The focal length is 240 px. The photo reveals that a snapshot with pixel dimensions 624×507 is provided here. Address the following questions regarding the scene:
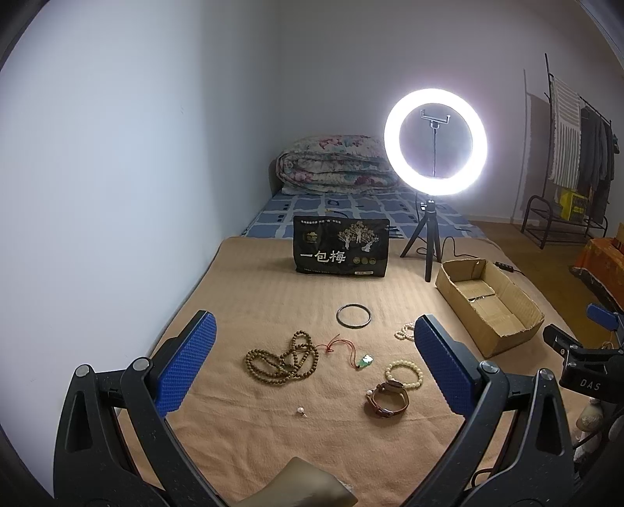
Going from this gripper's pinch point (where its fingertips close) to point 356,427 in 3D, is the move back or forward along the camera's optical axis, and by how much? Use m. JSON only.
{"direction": "forward", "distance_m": 0.132}

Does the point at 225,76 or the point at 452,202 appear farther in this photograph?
the point at 452,202

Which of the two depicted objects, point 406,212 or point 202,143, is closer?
point 202,143

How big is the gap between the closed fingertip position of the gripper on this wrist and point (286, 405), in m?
0.27

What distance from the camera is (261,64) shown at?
947mm

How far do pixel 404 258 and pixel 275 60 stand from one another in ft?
4.58

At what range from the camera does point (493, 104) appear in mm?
1299

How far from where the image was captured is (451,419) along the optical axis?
0.794ft

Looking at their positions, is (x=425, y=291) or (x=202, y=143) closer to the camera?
(x=425, y=291)

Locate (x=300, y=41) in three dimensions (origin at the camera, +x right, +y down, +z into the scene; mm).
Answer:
(-86, -1445, 1235)

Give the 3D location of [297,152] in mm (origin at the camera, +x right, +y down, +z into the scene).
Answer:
(-82, -505, 1223)

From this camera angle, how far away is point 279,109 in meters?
1.42

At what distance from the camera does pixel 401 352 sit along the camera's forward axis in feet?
1.23

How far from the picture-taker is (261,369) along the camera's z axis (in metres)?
0.35

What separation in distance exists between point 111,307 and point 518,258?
199.5 cm

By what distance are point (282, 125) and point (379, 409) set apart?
1687 millimetres

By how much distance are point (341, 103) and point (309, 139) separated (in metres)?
0.49

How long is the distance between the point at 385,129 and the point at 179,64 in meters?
0.53

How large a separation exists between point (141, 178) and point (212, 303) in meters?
0.32

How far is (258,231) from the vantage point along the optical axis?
91.2 centimetres

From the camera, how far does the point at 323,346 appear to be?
403 mm

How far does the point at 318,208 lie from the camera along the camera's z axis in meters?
1.12

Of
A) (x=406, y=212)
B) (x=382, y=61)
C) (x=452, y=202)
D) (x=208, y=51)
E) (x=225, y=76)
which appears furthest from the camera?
(x=452, y=202)

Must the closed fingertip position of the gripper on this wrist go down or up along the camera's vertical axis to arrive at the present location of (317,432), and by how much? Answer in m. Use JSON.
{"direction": "down", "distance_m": 0.224}

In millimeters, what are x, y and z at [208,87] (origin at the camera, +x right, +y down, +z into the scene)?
(-306, -465, 543)

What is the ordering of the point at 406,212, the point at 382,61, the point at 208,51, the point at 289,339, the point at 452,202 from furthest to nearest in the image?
1. the point at 452,202
2. the point at 382,61
3. the point at 406,212
4. the point at 208,51
5. the point at 289,339

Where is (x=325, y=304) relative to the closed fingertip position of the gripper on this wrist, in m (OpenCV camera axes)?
(0.029, 0.092, 0.378)
